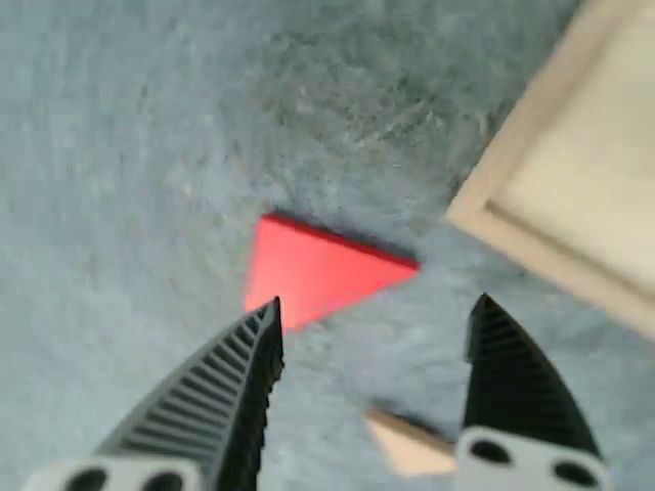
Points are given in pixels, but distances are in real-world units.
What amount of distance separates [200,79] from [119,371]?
16.7 centimetres

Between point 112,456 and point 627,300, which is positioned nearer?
point 112,456

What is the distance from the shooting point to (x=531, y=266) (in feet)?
0.548

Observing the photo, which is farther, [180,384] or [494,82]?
[494,82]

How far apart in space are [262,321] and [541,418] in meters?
0.062

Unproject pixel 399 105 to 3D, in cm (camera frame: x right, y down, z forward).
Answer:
(3.0, -4.9, 16.8)

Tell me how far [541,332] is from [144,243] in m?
0.178

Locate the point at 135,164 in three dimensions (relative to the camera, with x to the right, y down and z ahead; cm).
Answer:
(-8.1, -3.5, 20.9)

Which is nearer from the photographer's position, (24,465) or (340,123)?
(340,123)

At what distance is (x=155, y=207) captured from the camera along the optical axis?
21.5 cm

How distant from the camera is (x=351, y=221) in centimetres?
18.8

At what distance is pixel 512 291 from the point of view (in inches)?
7.01

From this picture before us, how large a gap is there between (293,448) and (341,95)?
0.176 meters

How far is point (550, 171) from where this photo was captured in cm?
15.6

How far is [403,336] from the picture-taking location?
20.0 centimetres

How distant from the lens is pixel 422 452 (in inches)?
8.51

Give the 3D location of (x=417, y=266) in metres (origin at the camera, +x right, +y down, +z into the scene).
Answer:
(0.040, 0.010, 0.185)

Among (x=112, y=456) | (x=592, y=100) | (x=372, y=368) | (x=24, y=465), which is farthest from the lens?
(x=24, y=465)

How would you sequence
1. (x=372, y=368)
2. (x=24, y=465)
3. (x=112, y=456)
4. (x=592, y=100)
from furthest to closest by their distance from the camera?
(x=24, y=465), (x=372, y=368), (x=592, y=100), (x=112, y=456)

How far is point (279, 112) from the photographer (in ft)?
0.593

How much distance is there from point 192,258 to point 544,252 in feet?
0.488

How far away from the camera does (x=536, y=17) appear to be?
0.148 metres
